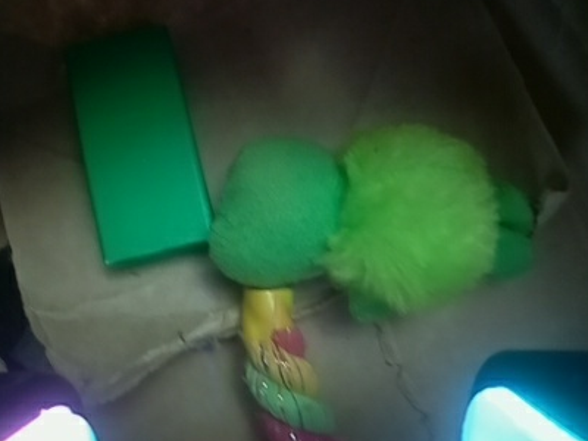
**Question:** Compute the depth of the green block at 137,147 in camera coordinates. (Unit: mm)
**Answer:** Approx. 127 millimeters

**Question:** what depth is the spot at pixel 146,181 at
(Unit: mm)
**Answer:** Approx. 126 millimeters

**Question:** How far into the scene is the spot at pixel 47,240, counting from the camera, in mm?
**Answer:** Approx. 134 millimeters

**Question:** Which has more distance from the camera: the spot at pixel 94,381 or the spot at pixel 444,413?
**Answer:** The spot at pixel 444,413

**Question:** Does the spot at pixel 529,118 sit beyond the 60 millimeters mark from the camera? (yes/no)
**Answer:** Yes

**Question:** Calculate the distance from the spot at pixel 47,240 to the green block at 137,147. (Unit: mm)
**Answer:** Approx. 39 millimeters

